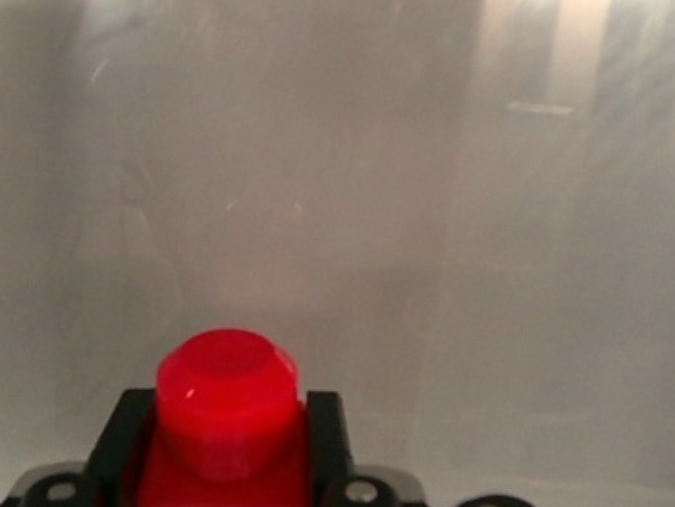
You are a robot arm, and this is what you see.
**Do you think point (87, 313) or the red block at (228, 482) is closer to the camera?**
The red block at (228, 482) is in front.

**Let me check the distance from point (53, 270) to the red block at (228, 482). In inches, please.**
Around 3.6 inches.

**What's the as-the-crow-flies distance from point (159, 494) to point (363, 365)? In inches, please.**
~3.3 inches

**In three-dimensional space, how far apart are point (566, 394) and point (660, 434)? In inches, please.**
Approximately 1.1 inches.

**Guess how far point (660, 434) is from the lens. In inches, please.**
8.5 inches from the camera.

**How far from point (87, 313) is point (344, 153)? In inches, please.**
Close to 3.2 inches.

